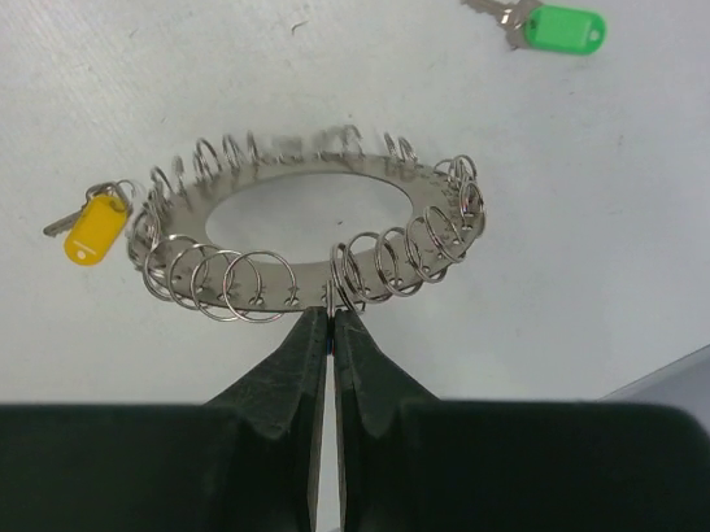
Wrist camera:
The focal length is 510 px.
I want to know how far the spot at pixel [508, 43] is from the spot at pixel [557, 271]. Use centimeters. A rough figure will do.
roughly 15 cm

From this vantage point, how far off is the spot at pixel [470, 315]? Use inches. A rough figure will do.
roughly 14 in

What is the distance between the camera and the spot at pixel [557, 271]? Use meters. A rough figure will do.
roughly 0.34 m

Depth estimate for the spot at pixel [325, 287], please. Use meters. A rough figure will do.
roughly 0.16 m

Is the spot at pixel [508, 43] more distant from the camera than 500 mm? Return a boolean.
false

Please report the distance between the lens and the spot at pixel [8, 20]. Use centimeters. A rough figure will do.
roughly 25 cm

